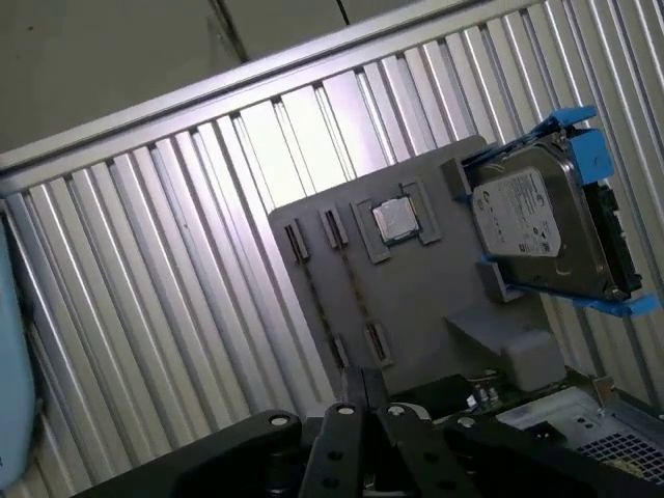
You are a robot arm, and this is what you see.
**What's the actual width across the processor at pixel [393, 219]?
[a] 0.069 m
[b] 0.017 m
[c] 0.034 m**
c

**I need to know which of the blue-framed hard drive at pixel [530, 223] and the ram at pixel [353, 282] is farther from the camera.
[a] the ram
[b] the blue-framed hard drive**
a

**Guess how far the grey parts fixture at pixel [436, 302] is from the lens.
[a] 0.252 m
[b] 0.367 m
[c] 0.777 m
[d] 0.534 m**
b

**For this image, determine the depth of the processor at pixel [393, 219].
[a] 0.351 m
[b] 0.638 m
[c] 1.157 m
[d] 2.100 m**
a

